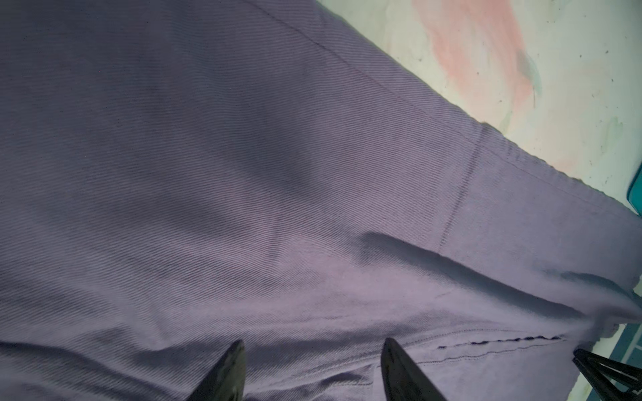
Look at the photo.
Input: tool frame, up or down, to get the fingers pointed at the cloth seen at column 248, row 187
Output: You'd move up.
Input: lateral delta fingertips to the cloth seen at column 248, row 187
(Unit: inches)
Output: About 1.5 inches left.
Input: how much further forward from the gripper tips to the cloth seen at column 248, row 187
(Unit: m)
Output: About 0.070 meters, forward only.
